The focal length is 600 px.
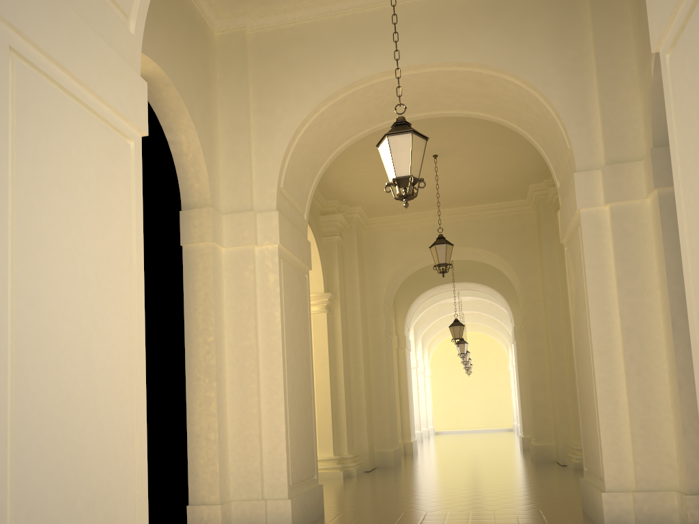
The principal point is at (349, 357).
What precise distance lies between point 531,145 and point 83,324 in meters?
10.7

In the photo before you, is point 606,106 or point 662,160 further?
point 606,106

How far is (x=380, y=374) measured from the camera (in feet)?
51.6

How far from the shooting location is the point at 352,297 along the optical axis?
49.3 ft

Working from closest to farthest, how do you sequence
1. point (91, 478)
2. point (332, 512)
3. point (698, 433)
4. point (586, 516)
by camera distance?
point (91, 478) → point (698, 433) → point (586, 516) → point (332, 512)

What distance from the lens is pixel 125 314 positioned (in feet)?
13.6

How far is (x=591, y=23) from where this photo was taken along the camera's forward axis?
271 inches

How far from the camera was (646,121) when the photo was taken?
21.2 feet

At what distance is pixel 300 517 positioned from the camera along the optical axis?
295 inches

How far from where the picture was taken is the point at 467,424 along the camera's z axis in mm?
41133

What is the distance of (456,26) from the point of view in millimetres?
7265

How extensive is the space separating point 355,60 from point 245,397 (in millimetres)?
4439

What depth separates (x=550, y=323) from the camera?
1394cm

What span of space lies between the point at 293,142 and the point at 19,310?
5.29 meters

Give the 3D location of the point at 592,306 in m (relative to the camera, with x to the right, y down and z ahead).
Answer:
(2.71, -0.56, 6.65)

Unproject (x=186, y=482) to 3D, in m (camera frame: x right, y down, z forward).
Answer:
(-1.92, 1.47, 7.03)

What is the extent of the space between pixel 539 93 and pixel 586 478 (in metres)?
4.78

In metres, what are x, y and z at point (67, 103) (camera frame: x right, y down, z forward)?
(-1.74, -1.57, 3.68)

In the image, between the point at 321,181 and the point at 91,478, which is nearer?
the point at 91,478

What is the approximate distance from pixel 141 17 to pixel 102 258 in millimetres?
2030

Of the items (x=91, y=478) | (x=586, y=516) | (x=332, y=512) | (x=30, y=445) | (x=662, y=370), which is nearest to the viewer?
(x=30, y=445)

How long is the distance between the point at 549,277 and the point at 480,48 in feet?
25.4
